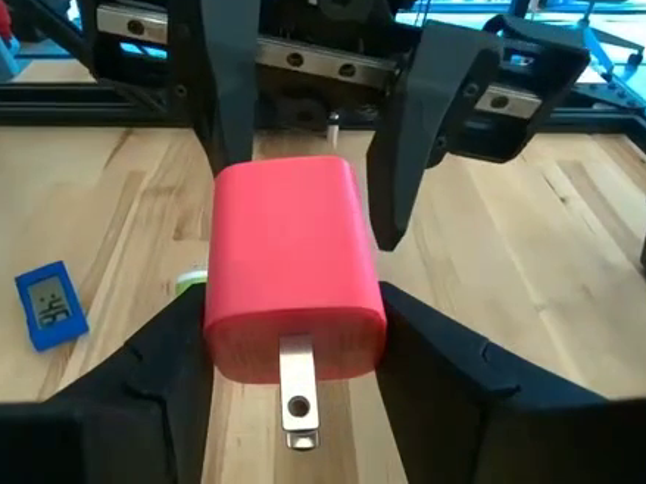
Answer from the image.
Along the viewing direction, how far away is the metal prong at [297, 371]?
7.3 cm
